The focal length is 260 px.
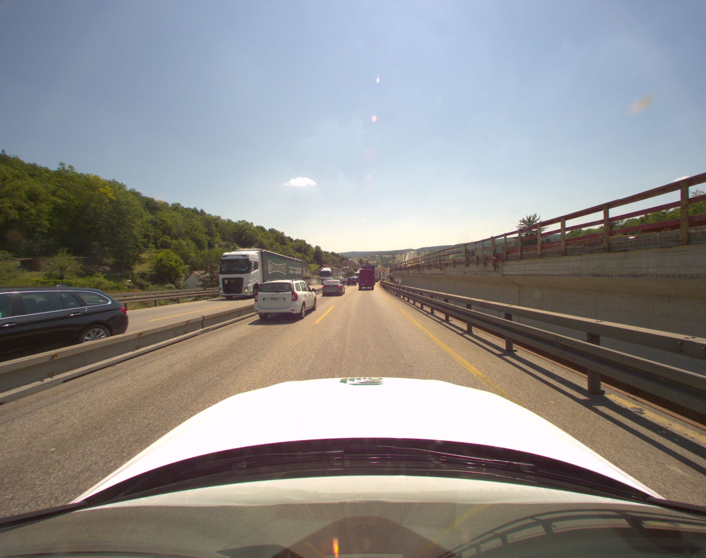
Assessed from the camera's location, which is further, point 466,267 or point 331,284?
point 331,284

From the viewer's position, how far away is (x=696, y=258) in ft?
21.1

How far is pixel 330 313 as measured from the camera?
1160 centimetres

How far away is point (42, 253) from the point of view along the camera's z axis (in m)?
58.0

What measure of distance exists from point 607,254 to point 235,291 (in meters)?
21.6

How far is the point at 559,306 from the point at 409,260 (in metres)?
31.4

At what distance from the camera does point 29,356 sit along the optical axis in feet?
12.0

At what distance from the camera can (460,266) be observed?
2110 cm

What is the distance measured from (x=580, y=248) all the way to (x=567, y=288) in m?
2.64

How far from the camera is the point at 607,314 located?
388 inches

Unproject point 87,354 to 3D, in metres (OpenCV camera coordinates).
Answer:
(-4.56, 1.28, 4.46)

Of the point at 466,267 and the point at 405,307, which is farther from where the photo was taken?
the point at 466,267

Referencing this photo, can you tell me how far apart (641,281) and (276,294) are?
37.0 ft

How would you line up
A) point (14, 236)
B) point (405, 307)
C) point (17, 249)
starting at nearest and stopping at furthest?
point (405, 307) < point (17, 249) < point (14, 236)

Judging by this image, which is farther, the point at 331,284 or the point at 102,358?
the point at 331,284

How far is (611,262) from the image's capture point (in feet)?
28.1

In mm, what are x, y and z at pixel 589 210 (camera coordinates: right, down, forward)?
(8170, -2321, 9321)

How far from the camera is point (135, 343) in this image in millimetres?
5467

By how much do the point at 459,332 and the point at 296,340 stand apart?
4393 mm

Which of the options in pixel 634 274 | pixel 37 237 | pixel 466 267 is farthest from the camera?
pixel 37 237

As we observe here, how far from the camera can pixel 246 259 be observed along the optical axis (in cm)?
2131

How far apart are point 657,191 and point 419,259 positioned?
92.4 feet

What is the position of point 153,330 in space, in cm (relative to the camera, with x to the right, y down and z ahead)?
(-454, 116, 586)
